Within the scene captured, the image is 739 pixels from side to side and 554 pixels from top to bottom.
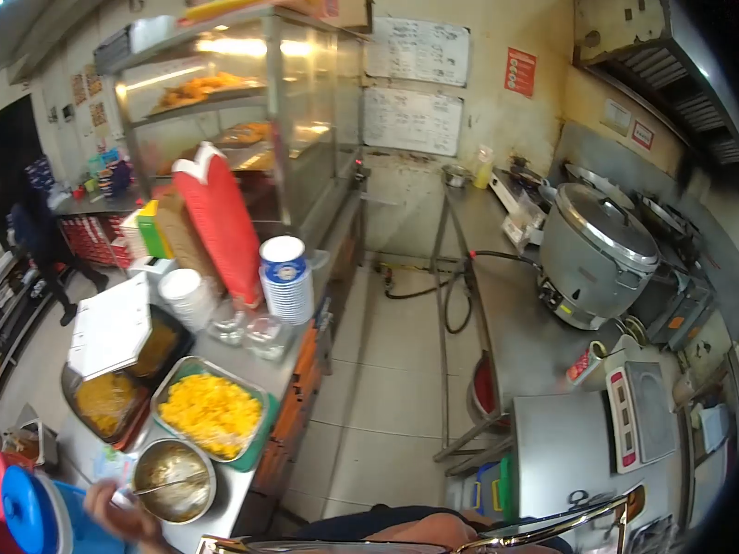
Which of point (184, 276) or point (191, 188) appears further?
point (184, 276)

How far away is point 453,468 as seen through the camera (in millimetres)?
996

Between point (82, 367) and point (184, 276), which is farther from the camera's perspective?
point (184, 276)

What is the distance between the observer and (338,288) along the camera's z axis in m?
1.760

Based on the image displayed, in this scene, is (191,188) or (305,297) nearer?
(191,188)

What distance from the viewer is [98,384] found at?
485mm

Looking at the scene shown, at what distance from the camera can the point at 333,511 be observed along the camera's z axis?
0.932 metres

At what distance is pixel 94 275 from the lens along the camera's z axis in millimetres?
1640

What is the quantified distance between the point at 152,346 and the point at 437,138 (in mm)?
1693

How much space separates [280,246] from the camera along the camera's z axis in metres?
0.680

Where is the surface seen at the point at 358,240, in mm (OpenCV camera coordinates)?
(-73, -249, 1957)

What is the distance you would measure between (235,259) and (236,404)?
365 millimetres

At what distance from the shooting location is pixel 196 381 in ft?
1.925

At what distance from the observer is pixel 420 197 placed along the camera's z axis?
171.2 centimetres

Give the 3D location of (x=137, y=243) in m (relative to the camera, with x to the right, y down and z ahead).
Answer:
(-0.749, -0.114, 0.698)

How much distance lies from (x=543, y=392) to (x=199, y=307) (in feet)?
3.266

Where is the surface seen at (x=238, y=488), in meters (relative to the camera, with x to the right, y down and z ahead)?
(-0.271, 0.467, 0.447)

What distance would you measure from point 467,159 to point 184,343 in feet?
5.491

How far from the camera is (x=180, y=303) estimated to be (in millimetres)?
675

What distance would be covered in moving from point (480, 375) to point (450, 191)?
1045 mm

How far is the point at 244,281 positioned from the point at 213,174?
327mm
